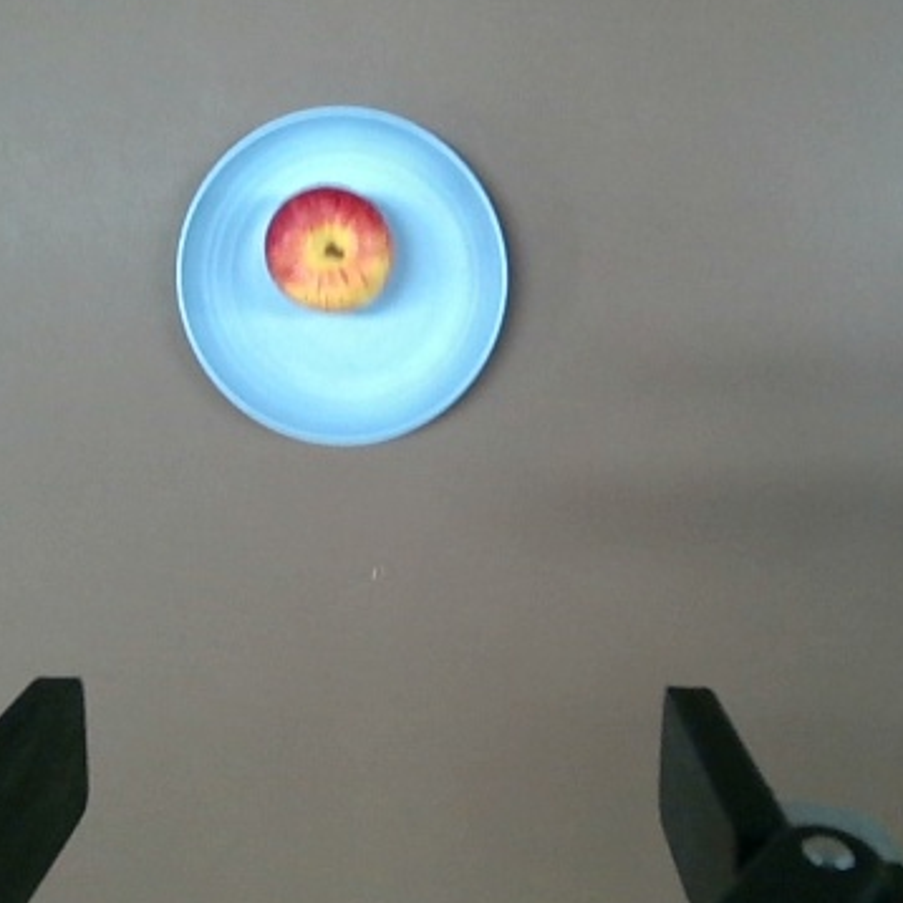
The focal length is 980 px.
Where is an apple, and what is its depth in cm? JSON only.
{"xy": [331, 250], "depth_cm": 54.4}
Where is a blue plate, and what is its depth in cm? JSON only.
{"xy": [324, 377], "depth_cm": 61.0}
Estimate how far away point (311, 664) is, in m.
0.640
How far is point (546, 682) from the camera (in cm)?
63.3
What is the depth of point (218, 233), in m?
0.601
